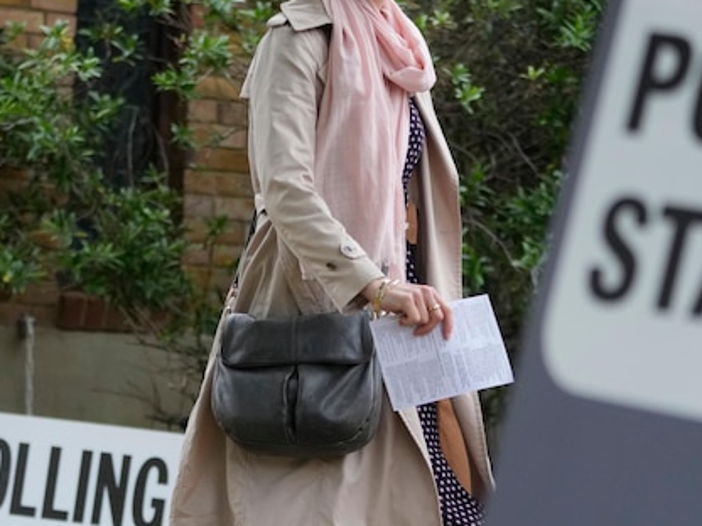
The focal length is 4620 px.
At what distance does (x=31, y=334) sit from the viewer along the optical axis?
17.8 metres

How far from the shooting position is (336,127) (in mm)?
9377

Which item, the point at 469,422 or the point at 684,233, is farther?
the point at 469,422

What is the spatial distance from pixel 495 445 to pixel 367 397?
755 cm

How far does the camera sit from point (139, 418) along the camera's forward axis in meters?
18.2

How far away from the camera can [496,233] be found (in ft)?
50.3

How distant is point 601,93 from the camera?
192 inches

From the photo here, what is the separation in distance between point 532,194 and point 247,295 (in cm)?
577

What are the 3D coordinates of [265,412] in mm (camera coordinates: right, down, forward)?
(-167, 293, 9086)

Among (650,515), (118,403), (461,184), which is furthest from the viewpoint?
(118,403)

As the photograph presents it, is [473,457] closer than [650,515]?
No

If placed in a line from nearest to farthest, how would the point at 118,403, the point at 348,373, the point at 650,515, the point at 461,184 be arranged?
the point at 650,515 < the point at 348,373 < the point at 461,184 < the point at 118,403

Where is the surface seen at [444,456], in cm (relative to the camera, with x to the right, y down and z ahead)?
(19, 40, 959)

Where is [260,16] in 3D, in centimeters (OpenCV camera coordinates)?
(-30, -82, 1542)

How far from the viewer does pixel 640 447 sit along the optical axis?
477cm

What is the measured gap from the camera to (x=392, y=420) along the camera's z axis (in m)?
9.35

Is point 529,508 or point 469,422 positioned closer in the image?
point 529,508

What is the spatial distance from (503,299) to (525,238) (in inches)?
19.1

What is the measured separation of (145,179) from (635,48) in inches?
493

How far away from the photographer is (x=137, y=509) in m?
14.3

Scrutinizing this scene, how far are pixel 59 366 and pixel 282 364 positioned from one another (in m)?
8.93

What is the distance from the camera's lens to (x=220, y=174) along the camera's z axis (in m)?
18.3

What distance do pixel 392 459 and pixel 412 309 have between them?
459 mm
